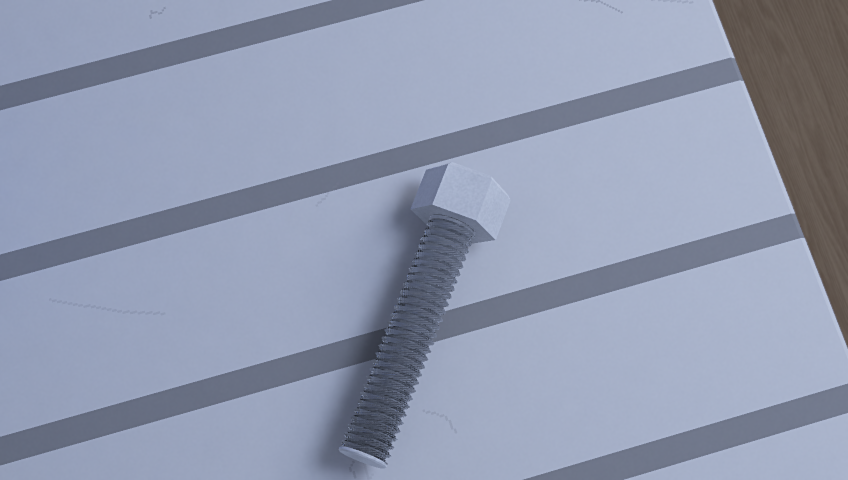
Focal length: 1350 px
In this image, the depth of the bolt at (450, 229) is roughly 16.6 inches.
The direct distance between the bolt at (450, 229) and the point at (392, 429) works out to 2.5 inches.
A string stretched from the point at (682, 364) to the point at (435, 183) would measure 3.8 inches.
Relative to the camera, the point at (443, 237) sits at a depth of 16.5 inches.
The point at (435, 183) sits 16.6 inches from the camera.
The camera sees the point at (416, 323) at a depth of 16.2 inches.
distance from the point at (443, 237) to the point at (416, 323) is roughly 1.1 inches
